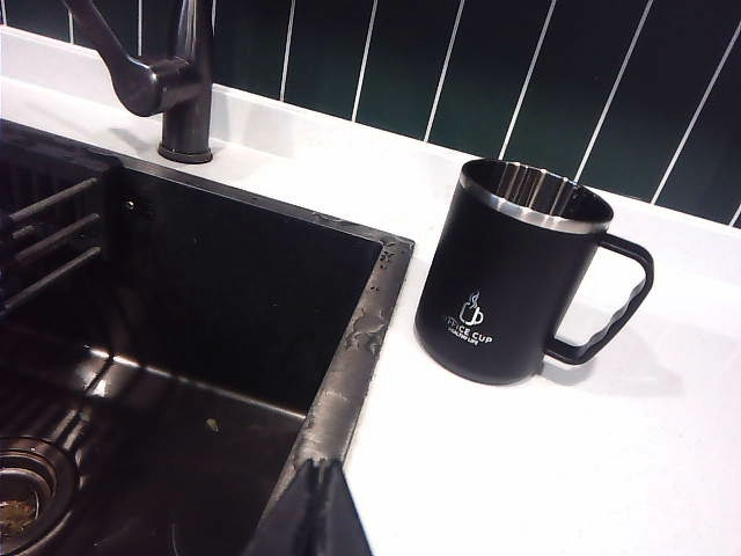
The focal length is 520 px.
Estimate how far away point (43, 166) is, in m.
0.429
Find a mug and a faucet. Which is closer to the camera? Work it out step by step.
Mug: at (526, 228), depth ≈ 25.7 cm
Faucet: at (174, 86), depth ≈ 42.9 cm
Comparison: 25.7 < 42.9
Closer: mug
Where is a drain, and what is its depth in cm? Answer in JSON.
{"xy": [37, 474], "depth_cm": 41.0}
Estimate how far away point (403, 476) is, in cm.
23.8
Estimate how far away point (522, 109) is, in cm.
50.2
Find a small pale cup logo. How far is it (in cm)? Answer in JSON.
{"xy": [471, 309], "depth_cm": 28.7}
